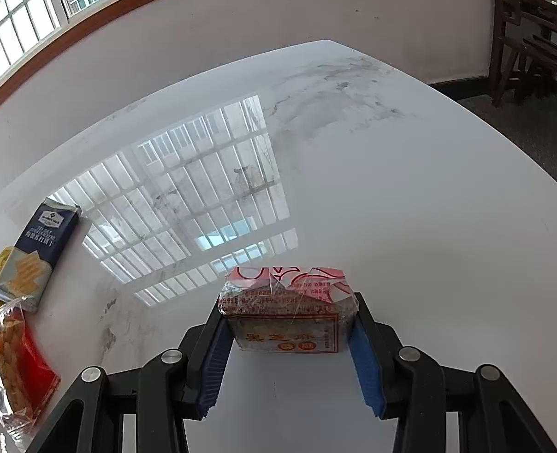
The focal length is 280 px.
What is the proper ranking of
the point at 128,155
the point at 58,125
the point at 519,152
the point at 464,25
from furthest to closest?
1. the point at 464,25
2. the point at 58,125
3. the point at 128,155
4. the point at 519,152

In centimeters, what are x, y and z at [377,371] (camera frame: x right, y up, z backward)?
(2.8, -4.1, -6.9)

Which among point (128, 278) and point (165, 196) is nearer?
point (128, 278)

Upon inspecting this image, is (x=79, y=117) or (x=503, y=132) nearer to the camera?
(x=79, y=117)

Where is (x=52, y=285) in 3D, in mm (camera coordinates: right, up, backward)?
(-194, -49, -182)

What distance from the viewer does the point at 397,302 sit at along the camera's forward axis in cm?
12.4

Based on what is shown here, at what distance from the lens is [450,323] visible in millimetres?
110

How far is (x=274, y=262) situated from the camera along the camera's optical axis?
0.507 feet

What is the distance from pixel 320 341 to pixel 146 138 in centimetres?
31.5

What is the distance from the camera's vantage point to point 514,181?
15.2 cm

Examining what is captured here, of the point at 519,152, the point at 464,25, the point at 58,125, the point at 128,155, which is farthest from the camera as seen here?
the point at 464,25

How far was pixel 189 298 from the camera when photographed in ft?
0.49

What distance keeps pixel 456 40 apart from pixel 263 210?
167.7cm

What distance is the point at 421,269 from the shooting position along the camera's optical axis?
132 mm

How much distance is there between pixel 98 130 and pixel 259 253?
44.2 centimetres

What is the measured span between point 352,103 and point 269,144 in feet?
0.32

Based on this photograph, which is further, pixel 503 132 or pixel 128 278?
pixel 503 132

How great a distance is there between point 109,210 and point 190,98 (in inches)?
8.74

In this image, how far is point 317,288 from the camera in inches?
3.99

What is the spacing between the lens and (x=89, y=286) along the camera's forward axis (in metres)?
0.17

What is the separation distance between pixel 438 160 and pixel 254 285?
0.537 ft

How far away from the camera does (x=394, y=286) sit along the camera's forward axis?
130 millimetres

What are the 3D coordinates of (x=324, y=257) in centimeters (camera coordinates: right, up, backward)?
(2.4, -1.7, -15.0)
